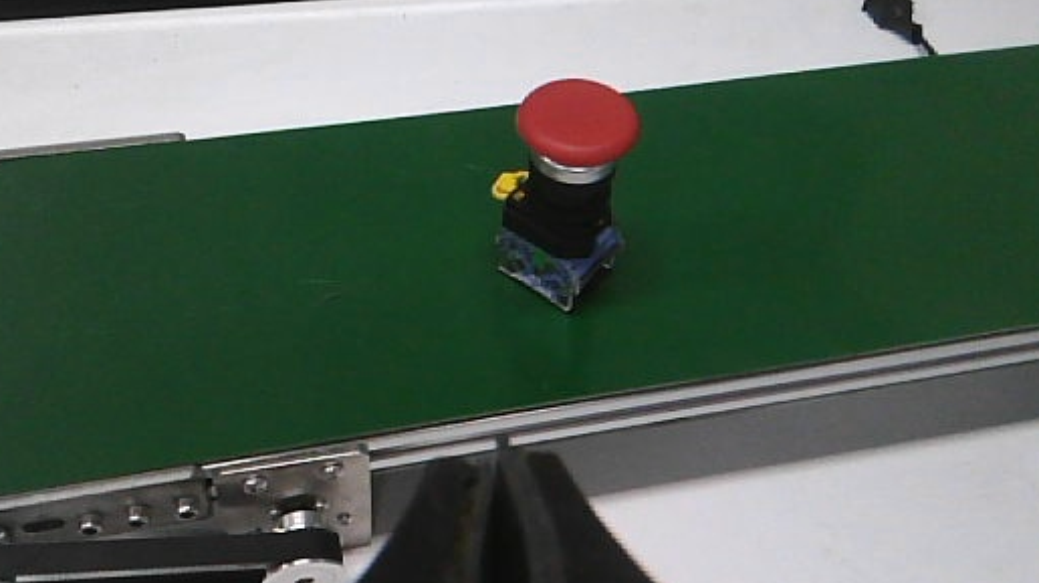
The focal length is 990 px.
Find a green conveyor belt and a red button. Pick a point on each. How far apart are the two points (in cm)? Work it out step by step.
Green conveyor belt: pixel (259, 293), depth ≈ 35.4 cm
Red button: pixel (578, 122), depth ≈ 30.3 cm
Offset in the image plane ≈ 12.1 cm
Depth offset = 35.4 - 30.3 = 5.1 cm
Total distance = √(offset in the image plane² + depth offset²) = √(12.1² + 5.1²) = 13.1 cm
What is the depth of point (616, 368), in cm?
33.9
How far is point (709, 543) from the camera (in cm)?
37.6
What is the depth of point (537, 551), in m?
0.093
